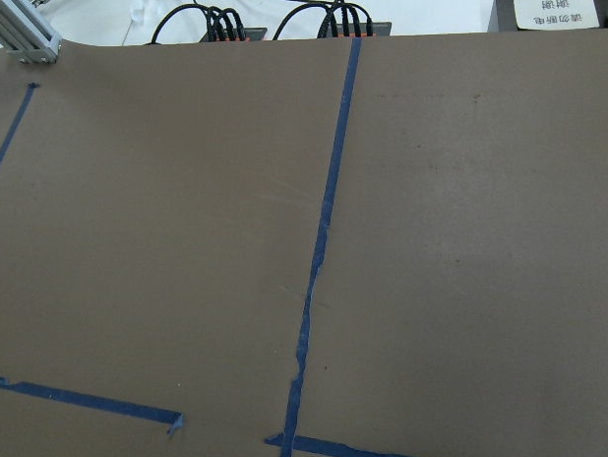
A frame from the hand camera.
**Question:** Camera distance of the white label at (564, 11)?
A. 0.954 m
B. 1.878 m
C. 0.485 m
**Answer:** C

**Question:** Please compare pixel (502, 386) and pixel (169, 300) and say which is nearer to the camera.
A. pixel (502, 386)
B. pixel (169, 300)
**Answer:** A

**Question:** Kindly provide the distance between the white label at (564, 11) and pixel (70, 391).
A. 0.619 m
B. 1.322 m
**Answer:** A

**Question:** Could you check if pixel (140, 166) is closer to the camera than 0.93 m?
A. Yes
B. No
**Answer:** A

**Question:** How far from pixel (335, 303) is pixel (150, 317)?
A. 0.170 m
B. 0.295 m
C. 0.511 m
**Answer:** A

**Question:** Tell me how far into the scene pixel (70, 391) sits, measured from the camera.
A. 1.036 m
B. 0.402 m
C. 0.645 m
**Answer:** B

**Question:** Could you check if pixel (335, 303) is closer to the camera than 0.9 m?
A. No
B. Yes
**Answer:** B

